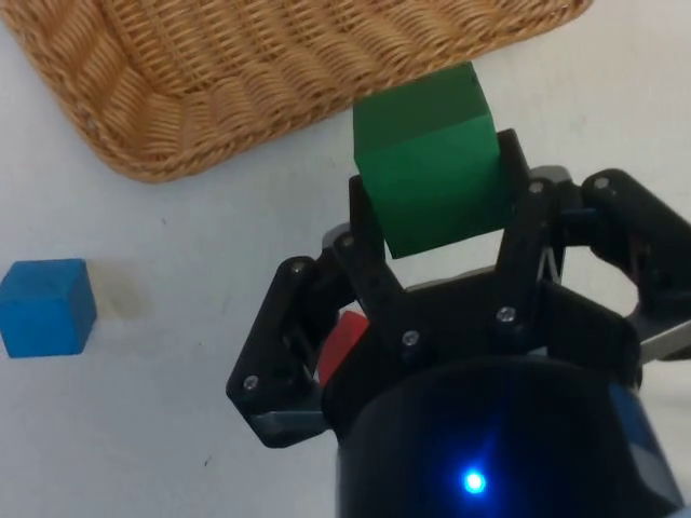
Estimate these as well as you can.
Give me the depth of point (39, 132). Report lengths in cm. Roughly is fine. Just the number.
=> 42
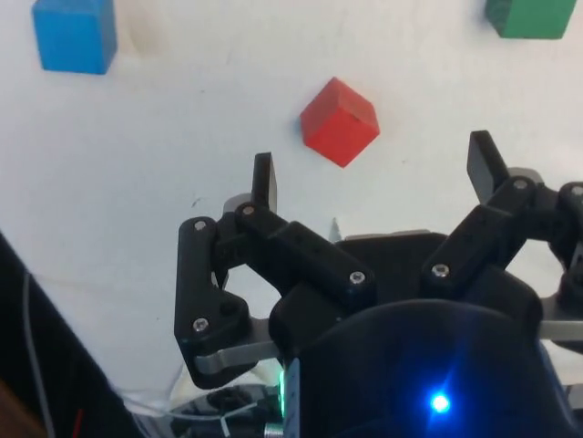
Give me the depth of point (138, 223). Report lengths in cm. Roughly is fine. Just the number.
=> 62
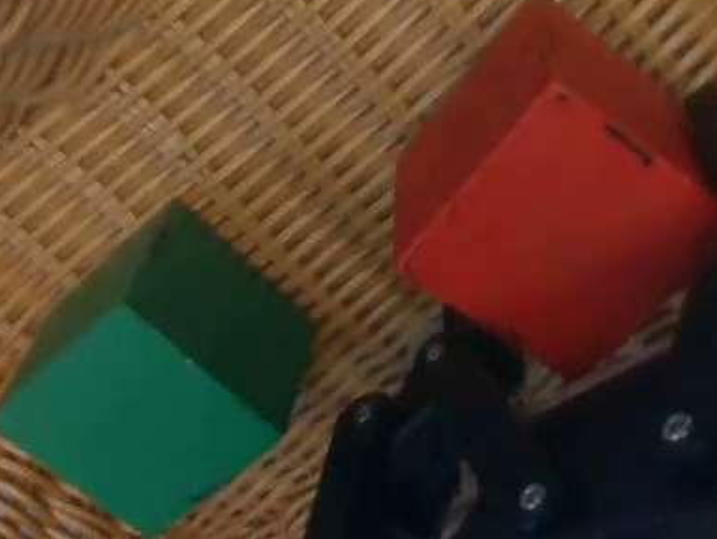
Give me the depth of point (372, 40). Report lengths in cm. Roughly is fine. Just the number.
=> 27
